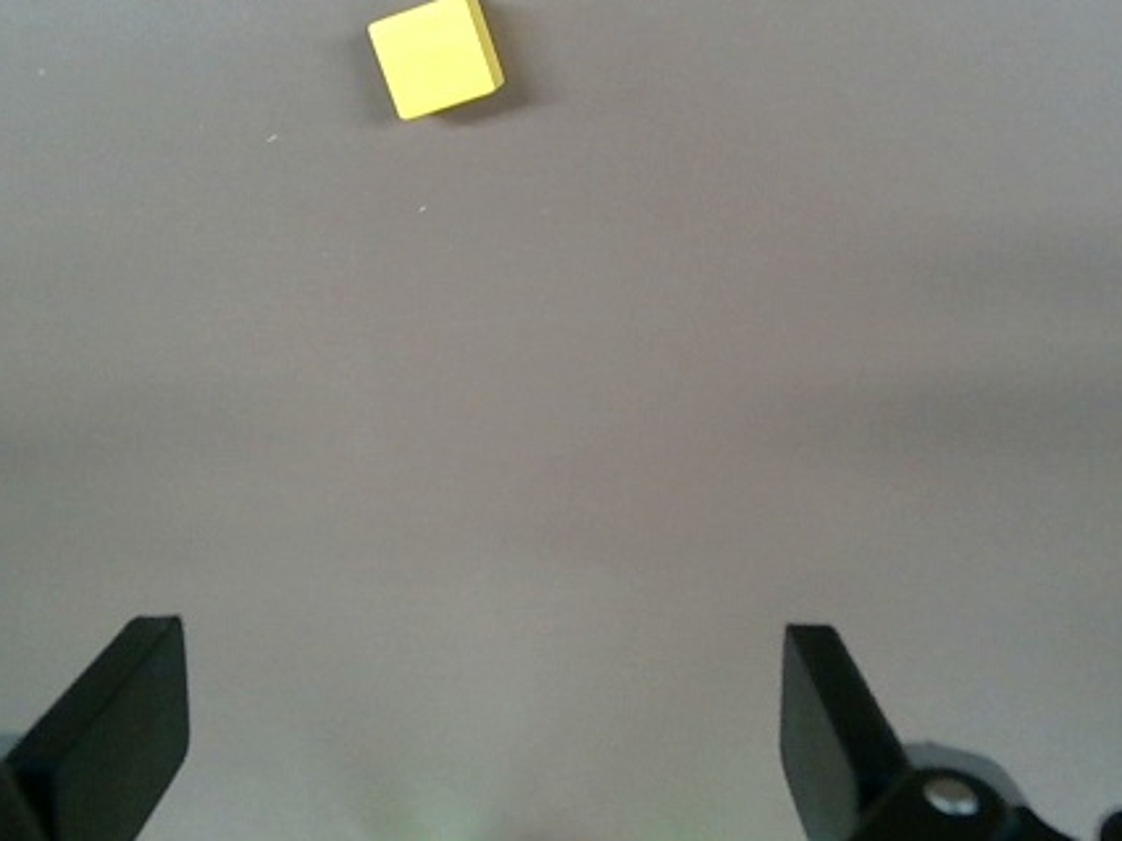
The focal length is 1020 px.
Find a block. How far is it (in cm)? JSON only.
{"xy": [437, 59], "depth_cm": 49.3}
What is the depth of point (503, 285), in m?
0.567
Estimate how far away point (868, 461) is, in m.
0.581
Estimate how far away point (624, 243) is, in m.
0.557
